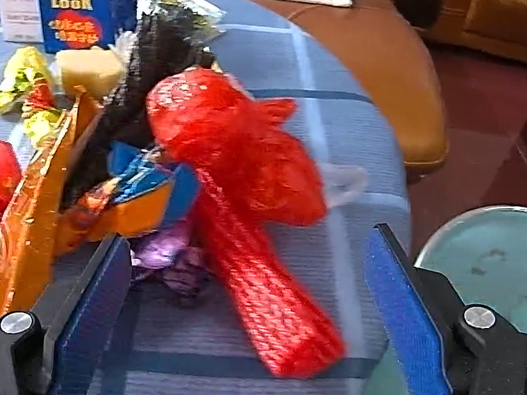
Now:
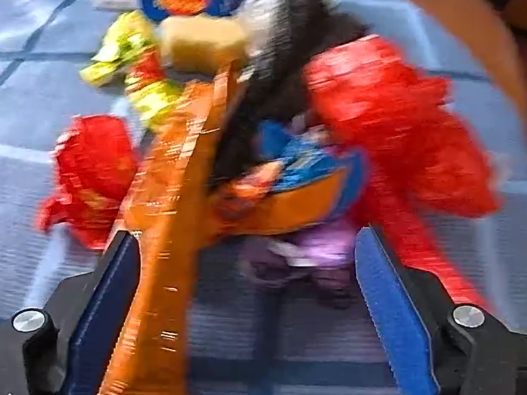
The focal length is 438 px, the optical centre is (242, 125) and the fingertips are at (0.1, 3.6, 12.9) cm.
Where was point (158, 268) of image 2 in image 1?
[20, 268]
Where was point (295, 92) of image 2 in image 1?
[144, 116]
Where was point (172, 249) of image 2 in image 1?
[30, 252]
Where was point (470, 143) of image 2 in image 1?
[297, 158]
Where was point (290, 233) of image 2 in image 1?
[132, 240]
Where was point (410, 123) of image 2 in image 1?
[222, 142]
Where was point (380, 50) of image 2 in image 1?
[199, 78]
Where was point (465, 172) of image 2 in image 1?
[288, 185]
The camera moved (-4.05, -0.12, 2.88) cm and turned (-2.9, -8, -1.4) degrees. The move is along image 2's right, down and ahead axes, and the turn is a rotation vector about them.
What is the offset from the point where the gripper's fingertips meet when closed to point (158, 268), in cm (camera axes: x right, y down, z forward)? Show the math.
Same point in image 1: (20, 268)
Lens distortion: too large to triangulate
Depth by eye ≈ 13.9 cm
Right of the camera ≈ -2.8 cm
Down from the camera ≈ 4.8 cm
Offset = (right, down, depth) − fingertips = (-2.8, 4.8, 13.9) − (0.1, 3.6, 12.9) = (-2.9, 1.2, 1.0) cm
Would closing now pinch that exact spot? maybe
